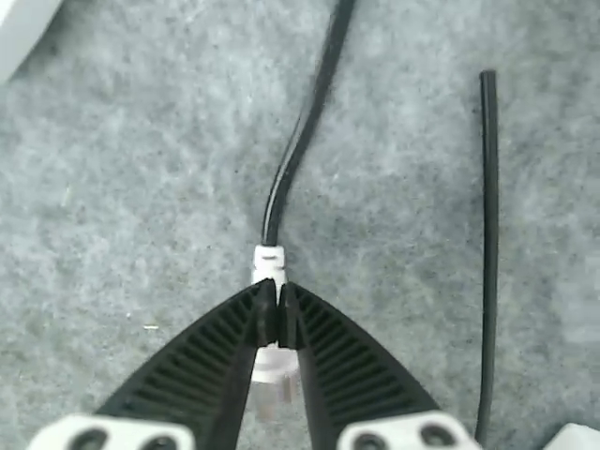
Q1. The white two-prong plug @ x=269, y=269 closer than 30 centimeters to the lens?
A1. yes

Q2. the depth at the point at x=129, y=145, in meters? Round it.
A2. 0.12 meters

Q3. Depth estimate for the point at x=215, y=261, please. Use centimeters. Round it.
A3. 14 centimeters

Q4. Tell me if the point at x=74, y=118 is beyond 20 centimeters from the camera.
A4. no

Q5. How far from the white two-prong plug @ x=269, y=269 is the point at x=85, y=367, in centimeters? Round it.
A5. 7 centimeters

